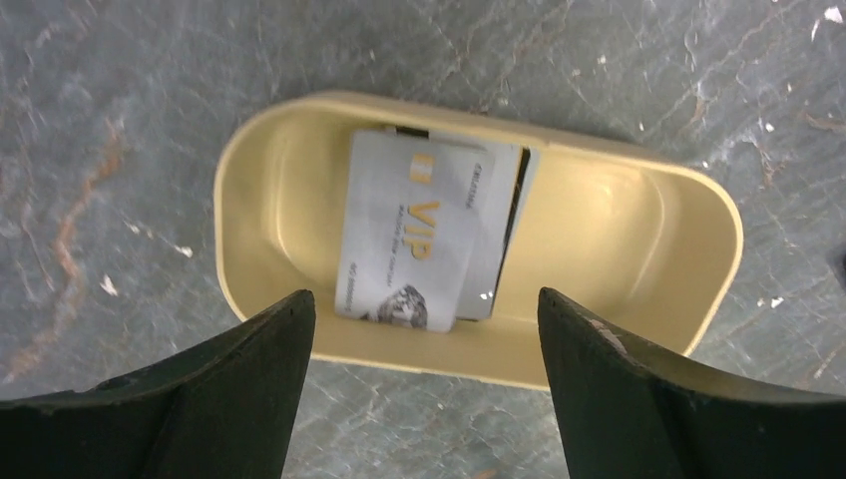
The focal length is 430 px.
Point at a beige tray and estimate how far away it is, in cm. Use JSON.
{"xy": [627, 239], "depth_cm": 19.6}
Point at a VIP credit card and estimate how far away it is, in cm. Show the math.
Pixel: (418, 179)
Opposite edges: (344, 220), (474, 242)
Apparent size = √((474 − 344)² + (242 − 220)²) = 132 px
True size ≈ 5.5 cm
Depth = focal length × true size / apparent size = 430 × 5.5 / 132 = 17.9 cm
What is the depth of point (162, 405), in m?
0.063
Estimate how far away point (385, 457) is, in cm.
26.4
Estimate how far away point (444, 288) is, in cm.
19.3
